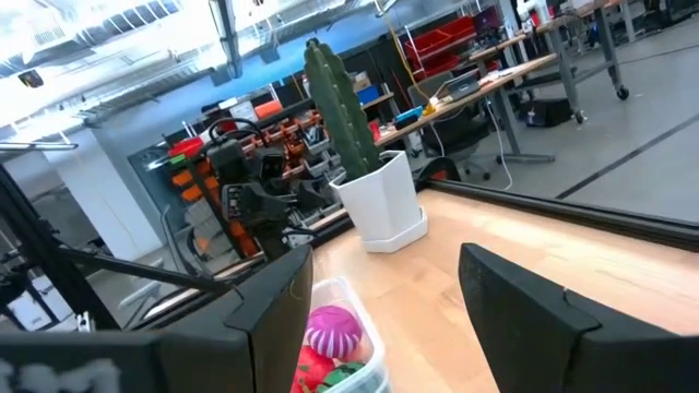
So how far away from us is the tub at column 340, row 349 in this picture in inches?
12.9
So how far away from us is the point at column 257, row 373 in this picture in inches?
2.5
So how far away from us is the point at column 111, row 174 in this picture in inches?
182.5
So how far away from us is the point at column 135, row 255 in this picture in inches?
189.1
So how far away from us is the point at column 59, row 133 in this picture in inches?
175.3
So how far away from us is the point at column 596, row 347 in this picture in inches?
2.1
